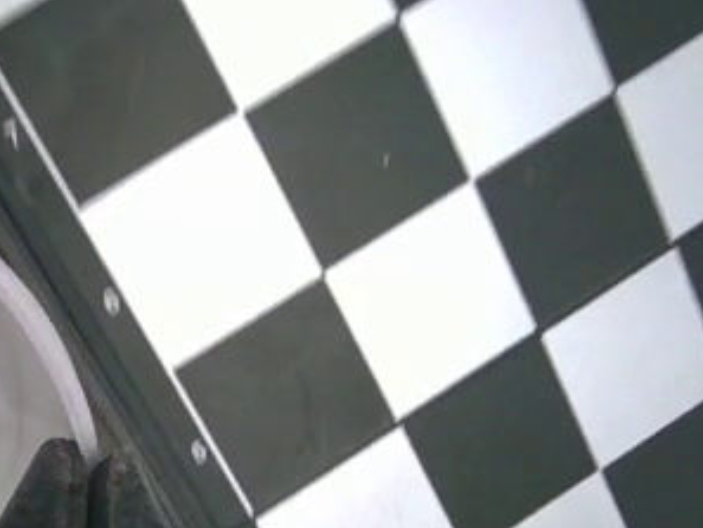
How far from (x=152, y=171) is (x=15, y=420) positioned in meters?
0.06

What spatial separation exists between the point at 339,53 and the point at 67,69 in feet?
0.17

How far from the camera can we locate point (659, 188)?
0.774ft

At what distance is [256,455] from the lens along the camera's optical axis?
0.669 ft

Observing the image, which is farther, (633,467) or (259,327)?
(633,467)

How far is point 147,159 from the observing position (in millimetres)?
188

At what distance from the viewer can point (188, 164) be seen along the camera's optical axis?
0.19 meters

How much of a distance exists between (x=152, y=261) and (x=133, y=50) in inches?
1.51

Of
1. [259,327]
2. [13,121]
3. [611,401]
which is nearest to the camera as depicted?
[13,121]

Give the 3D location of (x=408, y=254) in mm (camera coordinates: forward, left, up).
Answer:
(213, -10, 2)

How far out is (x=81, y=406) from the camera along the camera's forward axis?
14.4cm

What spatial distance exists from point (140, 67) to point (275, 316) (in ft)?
0.18

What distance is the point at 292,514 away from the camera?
0.685 ft

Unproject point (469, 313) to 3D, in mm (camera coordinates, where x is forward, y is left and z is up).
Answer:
(220, -23, -11)

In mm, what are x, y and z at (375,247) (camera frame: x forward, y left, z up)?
(209, -4, 3)

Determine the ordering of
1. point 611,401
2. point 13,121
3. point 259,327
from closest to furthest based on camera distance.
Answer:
point 13,121
point 259,327
point 611,401

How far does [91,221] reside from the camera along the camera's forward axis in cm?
18.4

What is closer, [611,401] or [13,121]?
[13,121]

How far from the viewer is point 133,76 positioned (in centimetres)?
18.5

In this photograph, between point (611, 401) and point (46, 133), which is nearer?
point (46, 133)

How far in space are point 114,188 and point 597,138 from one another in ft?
0.33

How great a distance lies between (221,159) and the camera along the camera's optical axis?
19.4 centimetres

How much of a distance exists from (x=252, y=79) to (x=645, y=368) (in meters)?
0.11
